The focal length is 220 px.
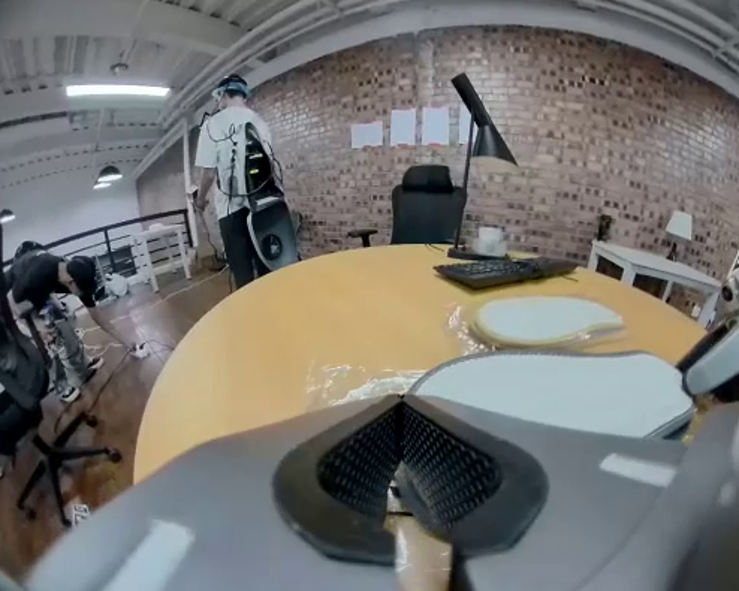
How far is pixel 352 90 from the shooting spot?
5.279 feet

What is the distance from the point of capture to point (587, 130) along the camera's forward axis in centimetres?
92.0

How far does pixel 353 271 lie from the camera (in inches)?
20.30

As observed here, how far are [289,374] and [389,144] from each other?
1983 millimetres

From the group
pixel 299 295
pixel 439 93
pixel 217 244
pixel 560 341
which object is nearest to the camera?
pixel 560 341

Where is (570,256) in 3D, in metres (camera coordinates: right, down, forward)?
(1.510, -0.292, 1.298)

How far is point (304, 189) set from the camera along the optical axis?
7.303ft

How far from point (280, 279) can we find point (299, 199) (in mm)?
2147

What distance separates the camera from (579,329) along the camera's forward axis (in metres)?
0.208

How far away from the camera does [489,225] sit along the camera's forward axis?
5.022 feet

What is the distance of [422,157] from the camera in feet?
5.187

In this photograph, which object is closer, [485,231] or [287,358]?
[287,358]

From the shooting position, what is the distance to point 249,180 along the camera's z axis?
3.638 feet

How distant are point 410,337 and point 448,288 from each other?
0.611 ft

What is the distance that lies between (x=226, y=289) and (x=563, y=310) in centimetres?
291.3

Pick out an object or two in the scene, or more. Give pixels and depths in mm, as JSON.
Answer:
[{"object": "plastic bag", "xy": [358, 385], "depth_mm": 201}]

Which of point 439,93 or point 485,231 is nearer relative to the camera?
point 485,231

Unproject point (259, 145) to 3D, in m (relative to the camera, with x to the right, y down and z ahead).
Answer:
(-0.638, -0.827, 1.081)
